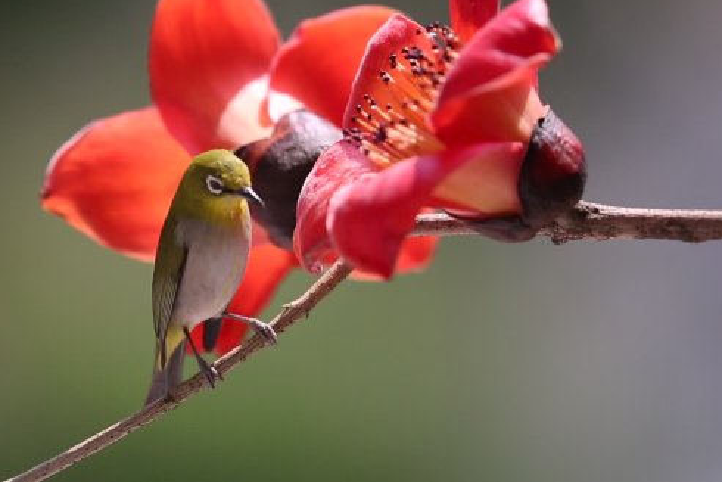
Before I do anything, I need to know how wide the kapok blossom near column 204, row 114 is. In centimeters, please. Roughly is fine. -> 14 cm.
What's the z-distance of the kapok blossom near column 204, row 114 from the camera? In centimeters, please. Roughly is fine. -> 80 cm.
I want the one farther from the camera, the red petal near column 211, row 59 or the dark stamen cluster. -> The red petal.
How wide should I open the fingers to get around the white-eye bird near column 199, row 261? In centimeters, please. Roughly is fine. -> 3 cm.
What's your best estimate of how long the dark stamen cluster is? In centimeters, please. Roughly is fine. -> 5 cm.
